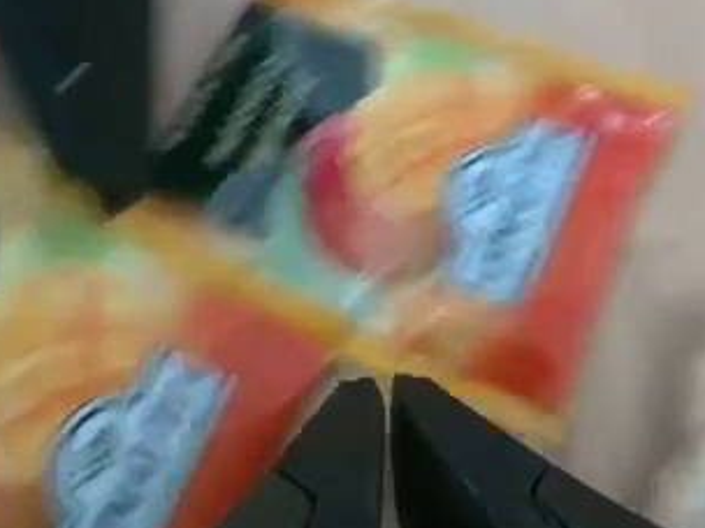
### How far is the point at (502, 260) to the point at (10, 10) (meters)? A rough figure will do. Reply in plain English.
In the real scene, the point at (502, 260) and the point at (10, 10) are separated by 0.08 m, point to point.

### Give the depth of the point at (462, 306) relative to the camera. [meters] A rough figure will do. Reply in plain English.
The point at (462, 306) lies at roughly 0.11 m from the camera.

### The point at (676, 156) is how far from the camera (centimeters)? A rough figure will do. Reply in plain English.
The camera sees the point at (676, 156) at a depth of 13 cm.

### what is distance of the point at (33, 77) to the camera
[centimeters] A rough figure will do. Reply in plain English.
The z-distance from the camera to the point at (33, 77) is 9 cm.

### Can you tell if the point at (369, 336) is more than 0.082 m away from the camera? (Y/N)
Y

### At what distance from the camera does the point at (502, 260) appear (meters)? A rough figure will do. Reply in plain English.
The point at (502, 260) appears at a camera distance of 0.11 m.

